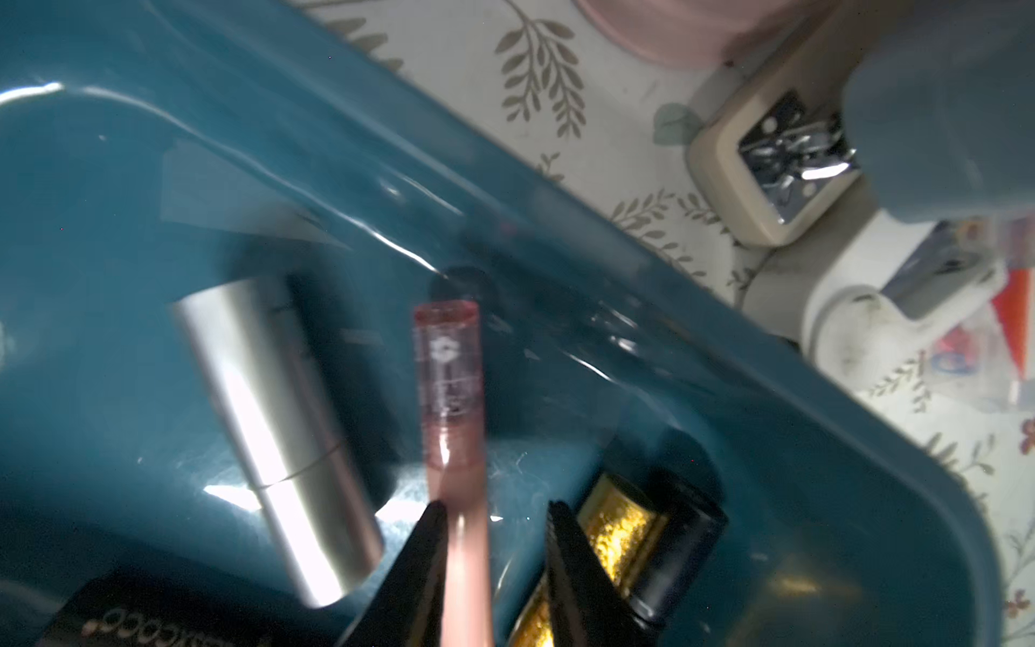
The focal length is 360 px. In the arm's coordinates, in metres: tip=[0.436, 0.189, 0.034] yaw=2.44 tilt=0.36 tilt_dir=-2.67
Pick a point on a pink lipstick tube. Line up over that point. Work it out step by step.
Pink lipstick tube: pixel (447, 380)
Spot straight below the gripper: (497, 485)
Error right in the picture ≈ -0.015 m
Error up in the picture ≈ 0.037 m
Picture right, in the arm's axes = (cos(yaw), sin(yaw)) = (cos(2.44), sin(2.44)) = (-0.764, 0.645)
Picture up, in the arm's axes = (-sin(yaw), cos(yaw)) = (-0.645, -0.764)
Move = error right × picture right + error up × picture up = -0.015 × (-0.764, 0.645) + 0.037 × (-0.645, -0.764) = (-0.012, -0.038) m
Target = tip + move = (0.436, 0.189) + (-0.012, -0.038) = (0.424, 0.151) m
Distance to move = √((-0.012)² + (-0.038)²) = 0.040 m
Lined up already (within 0.02 m)? 0.040 ≥ 0.02, so no
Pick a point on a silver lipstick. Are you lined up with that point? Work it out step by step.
Silver lipstick: pixel (275, 404)
Spot straight below the gripper: (497, 485)
Error right in the picture ≈ -0.054 m
Error up in the picture ≈ 0.033 m
Picture right, in the arm's axes = (cos(yaw), sin(yaw)) = (cos(2.44), sin(2.44)) = (-0.764, 0.645)
Picture up, in the arm's axes = (-sin(yaw), cos(yaw)) = (-0.645, -0.764)
Move = error right × picture right + error up × picture up = -0.054 × (-0.764, 0.645) + 0.033 × (-0.645, -0.764) = (0.020, -0.060) m
Target = tip + move = (0.436, 0.189) + (0.020, -0.060) = (0.456, 0.129) m
Distance to move = √(0.020² + (-0.060)²) = 0.063 m
Lined up (within 0.02 m)? 0.063 ≥ 0.02, so no
